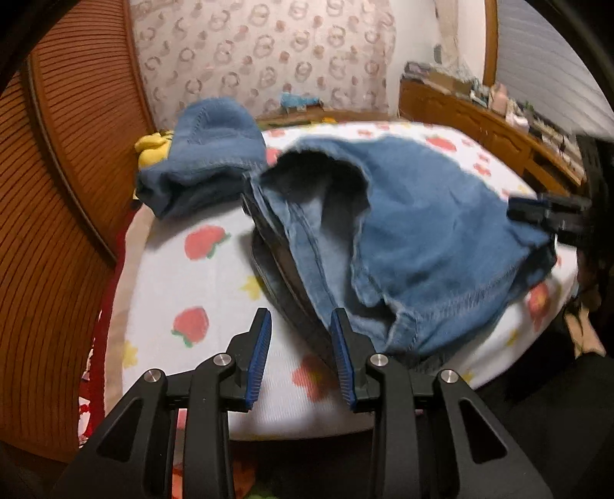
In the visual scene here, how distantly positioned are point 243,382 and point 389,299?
96 mm

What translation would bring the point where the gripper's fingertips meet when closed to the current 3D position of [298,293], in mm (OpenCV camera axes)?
(-2, -12, 23)

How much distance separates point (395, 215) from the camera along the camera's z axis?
0.535ft

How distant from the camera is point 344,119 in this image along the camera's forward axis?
3.910 feet

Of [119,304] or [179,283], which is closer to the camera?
[179,283]

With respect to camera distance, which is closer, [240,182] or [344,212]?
[344,212]

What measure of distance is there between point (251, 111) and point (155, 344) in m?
2.059

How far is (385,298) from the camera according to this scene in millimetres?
133

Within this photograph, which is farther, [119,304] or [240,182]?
[119,304]

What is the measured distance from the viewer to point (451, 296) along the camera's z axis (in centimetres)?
12.9

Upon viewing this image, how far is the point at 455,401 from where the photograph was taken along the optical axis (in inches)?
2.03

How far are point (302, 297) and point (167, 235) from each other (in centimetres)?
18.1

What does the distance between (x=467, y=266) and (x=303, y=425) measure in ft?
0.504

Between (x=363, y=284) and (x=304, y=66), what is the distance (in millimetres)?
2090

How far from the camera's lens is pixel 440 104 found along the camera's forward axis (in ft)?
4.240

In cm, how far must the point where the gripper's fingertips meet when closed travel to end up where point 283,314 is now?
4.0

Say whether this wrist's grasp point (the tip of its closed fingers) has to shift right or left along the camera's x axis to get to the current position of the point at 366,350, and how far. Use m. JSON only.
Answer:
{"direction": "right", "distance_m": 0.025}

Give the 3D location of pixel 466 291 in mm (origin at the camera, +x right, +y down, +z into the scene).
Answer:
(109, 22, 129)

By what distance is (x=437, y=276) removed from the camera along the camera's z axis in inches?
5.39

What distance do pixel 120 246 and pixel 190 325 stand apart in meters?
0.615

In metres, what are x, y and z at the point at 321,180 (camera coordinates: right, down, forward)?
(0.016, -0.060, 0.178)

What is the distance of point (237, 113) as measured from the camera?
12.21 inches

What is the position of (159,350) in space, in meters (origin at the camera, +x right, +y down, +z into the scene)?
(-0.112, 0.072, 0.151)

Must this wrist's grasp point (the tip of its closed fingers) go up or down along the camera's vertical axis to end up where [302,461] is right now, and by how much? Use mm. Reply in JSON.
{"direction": "down", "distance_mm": 105}

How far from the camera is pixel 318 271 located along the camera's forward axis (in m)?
0.144

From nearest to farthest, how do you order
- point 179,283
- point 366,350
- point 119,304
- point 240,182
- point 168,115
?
1. point 366,350
2. point 179,283
3. point 240,182
4. point 119,304
5. point 168,115

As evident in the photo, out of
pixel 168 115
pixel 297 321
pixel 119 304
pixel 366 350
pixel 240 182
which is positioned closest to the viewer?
pixel 366 350
